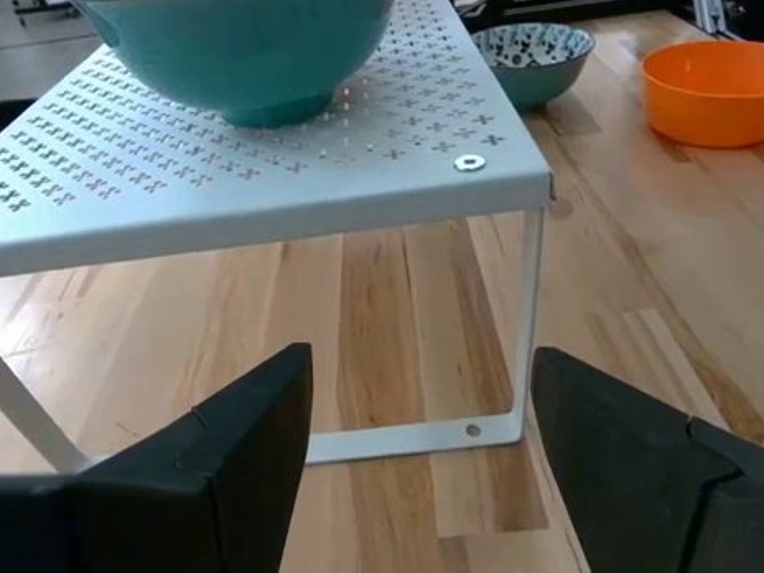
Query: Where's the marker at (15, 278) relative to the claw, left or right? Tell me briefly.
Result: There isn't a marker in this view.
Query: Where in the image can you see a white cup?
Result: No white cup in view, so I can't say.
Query: Please state the horizontal and vertical adjustment that aligns the gripper's axis with the platform at (265, 145). Give it in cm. No need to be exact. Tell me briefly.
Result: 5 cm left and 4 cm up should do it.
